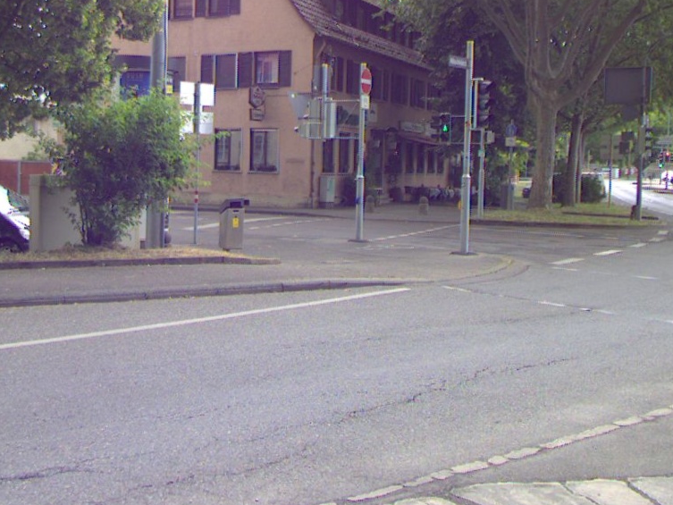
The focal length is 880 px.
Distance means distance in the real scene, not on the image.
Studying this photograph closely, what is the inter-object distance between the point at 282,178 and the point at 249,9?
21.5 feet

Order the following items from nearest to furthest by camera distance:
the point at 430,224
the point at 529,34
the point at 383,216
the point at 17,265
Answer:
the point at 17,265 → the point at 430,224 → the point at 383,216 → the point at 529,34

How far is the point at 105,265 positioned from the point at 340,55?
26.7 meters

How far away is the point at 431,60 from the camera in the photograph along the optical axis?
41469 millimetres

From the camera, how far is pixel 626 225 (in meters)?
27.5

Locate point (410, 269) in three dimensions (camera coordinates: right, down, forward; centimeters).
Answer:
(104, 22, 1339)

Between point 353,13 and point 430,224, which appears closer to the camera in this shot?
point 430,224

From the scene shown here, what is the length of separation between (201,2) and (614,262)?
23.3 meters

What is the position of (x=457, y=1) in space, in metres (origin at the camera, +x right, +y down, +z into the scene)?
(4.62, -9.45, 35.07)

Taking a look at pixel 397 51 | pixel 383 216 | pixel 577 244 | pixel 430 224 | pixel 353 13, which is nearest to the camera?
pixel 577 244

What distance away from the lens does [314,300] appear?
403 inches

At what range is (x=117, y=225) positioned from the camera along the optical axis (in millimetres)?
14884

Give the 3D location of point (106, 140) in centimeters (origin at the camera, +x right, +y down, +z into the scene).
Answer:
(-341, -158, 1265)

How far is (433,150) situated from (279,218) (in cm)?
2408

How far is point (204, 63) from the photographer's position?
115ft

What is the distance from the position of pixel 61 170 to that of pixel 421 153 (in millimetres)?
36191

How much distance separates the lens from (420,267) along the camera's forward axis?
548 inches

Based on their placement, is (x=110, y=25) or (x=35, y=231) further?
(x=35, y=231)

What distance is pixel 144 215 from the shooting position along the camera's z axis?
15.5 meters

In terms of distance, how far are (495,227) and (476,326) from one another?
53.0ft

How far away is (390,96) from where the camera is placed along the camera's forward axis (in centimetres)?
4227

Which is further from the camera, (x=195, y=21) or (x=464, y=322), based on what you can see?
(x=195, y=21)

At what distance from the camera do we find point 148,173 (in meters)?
12.6
